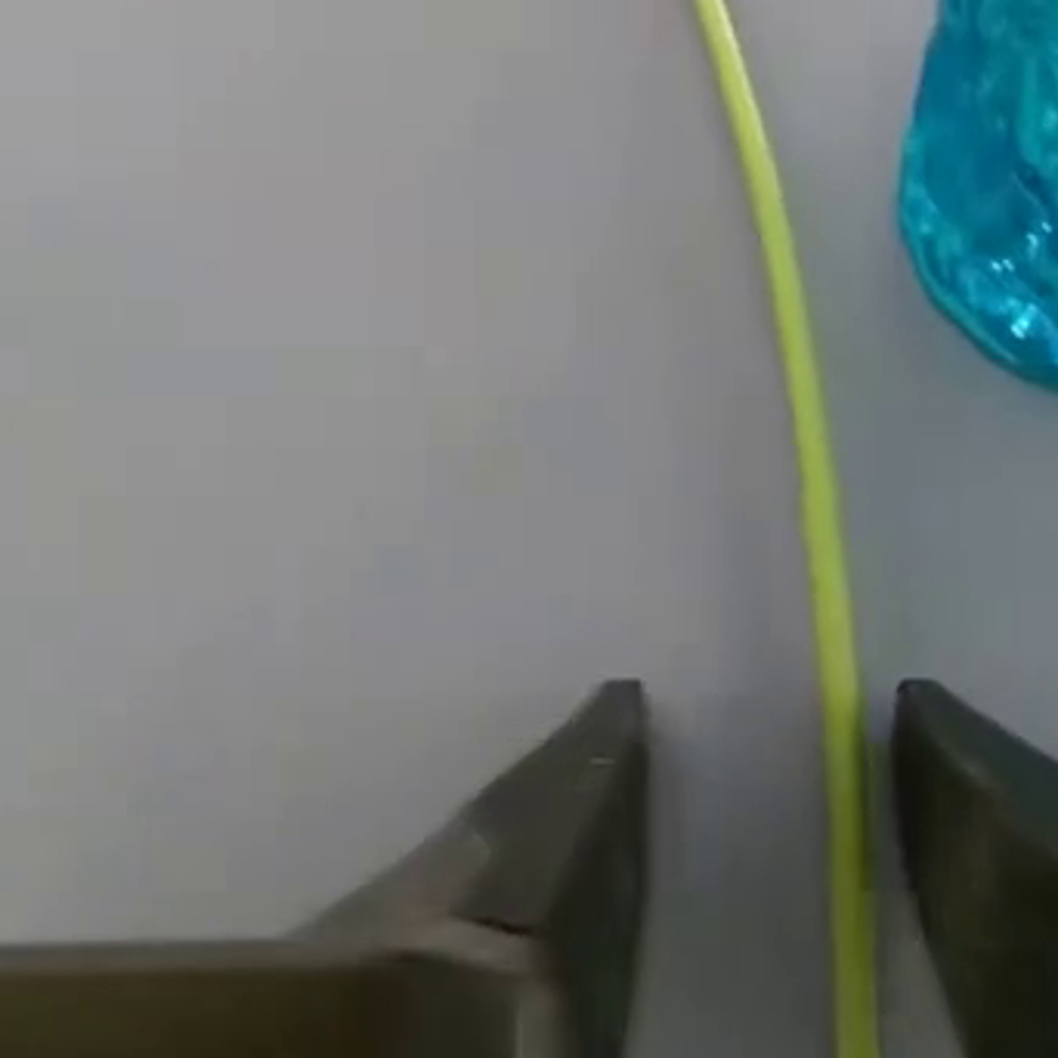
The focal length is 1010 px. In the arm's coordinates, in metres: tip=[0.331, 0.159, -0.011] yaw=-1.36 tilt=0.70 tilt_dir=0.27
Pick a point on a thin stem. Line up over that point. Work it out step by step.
Thin stem: pixel (821, 530)
Spot straight below the gripper: (774, 740)
Offset right in the image ≈ 0.004 m
Offset up in the image ≈ 0.021 m
Image right, in the arm's axes = (cos(yaw), sin(yaw)) = (cos(-1.36), sin(-1.36)) = (0.209, -0.978)
Image up, in the arm's axes = (-sin(yaw), cos(yaw)) = (0.978, 0.209)
Move = offset right × image right + offset up × image up = 0.004 × (0.209, -0.978) + 0.021 × (0.978, 0.209) = (0.021, 0.000) m
Goal = tip + move = (0.331, 0.159) + (0.021, 0.000) = (0.352, 0.159) m
Length of the move = √(0.021² + 0.000²) = 0.021 m
Lined up already (within 0.02 m)? 0.021 ≥ 0.02, so no
